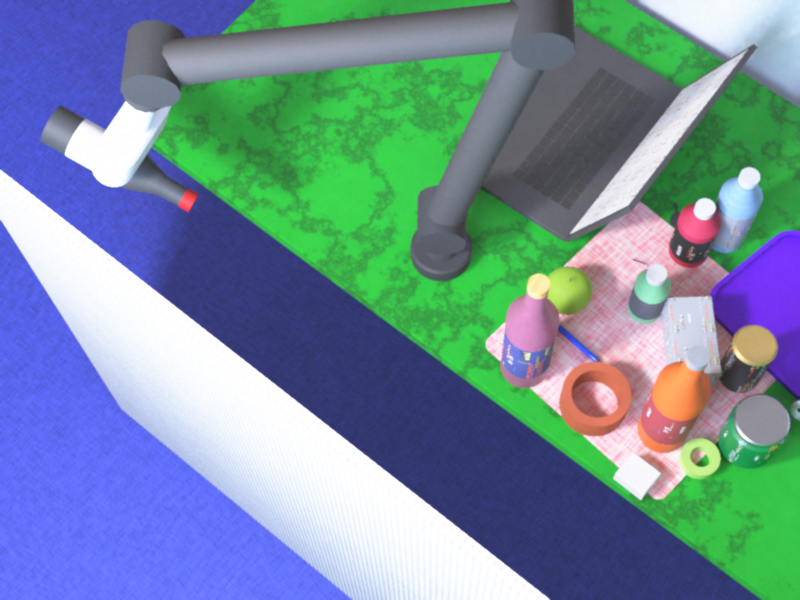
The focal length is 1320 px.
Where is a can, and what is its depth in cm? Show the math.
Pixel: (747, 358)
Opposite edges: (728, 348), (766, 370)
Size in pixels = sqrt((766 - 728)^2 + (370 - 348)^2) = 44 px
True size ≈ 6.3 cm
Depth = focal length * true size / size in pixels = 1320 * 6.3 / 44 = 189.0 cm
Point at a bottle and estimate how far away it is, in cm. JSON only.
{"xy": [83, 150], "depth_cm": 186.3}
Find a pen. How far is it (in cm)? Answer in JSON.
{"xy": [578, 344], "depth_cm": 205.9}
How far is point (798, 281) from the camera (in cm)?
210.3
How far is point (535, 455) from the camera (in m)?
2.905
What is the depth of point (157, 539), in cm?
284.5
